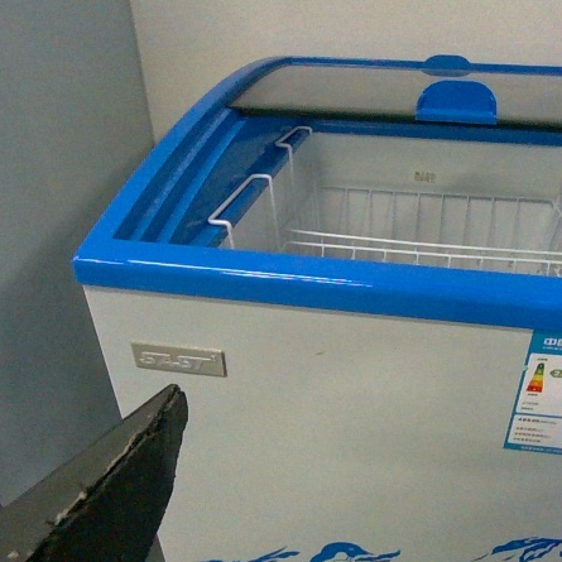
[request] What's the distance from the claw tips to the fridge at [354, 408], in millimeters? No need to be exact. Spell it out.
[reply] Two hundred seventy-two millimetres
